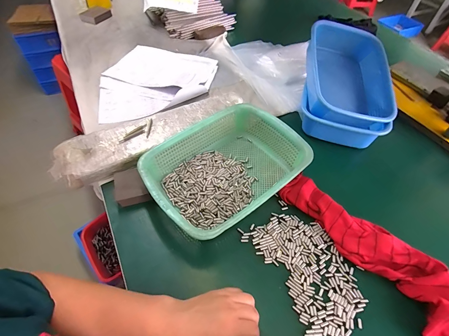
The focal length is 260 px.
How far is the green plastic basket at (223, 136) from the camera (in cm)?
50.9
